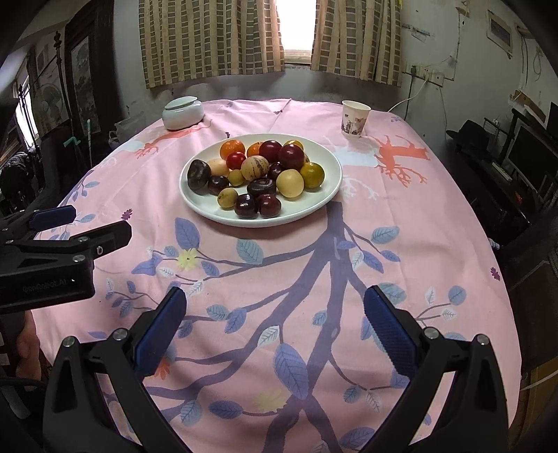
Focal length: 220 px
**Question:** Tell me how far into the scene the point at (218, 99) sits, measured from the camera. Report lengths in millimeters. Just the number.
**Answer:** 1142

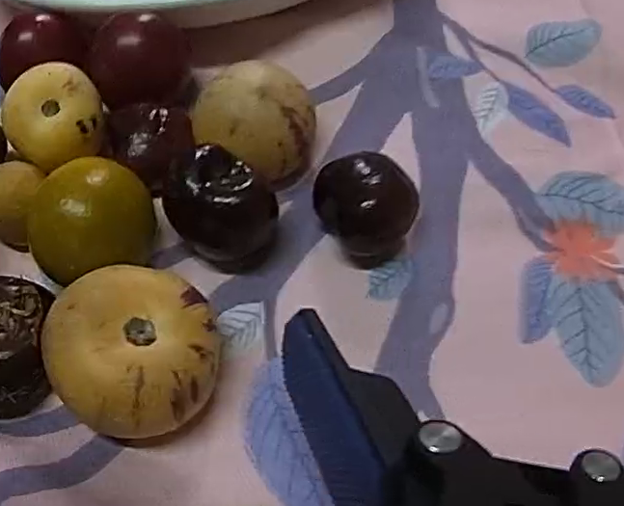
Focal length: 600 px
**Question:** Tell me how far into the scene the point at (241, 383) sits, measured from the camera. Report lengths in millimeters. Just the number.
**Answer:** 165

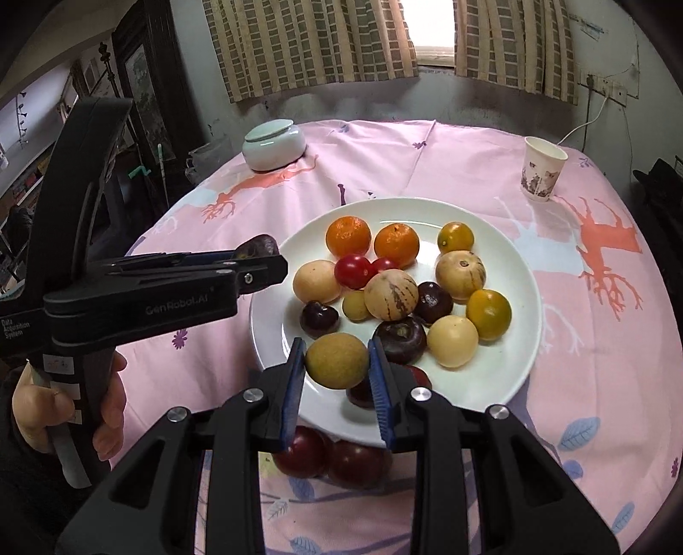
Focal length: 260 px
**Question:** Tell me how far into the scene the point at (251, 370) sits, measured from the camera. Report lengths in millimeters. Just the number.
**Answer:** 221

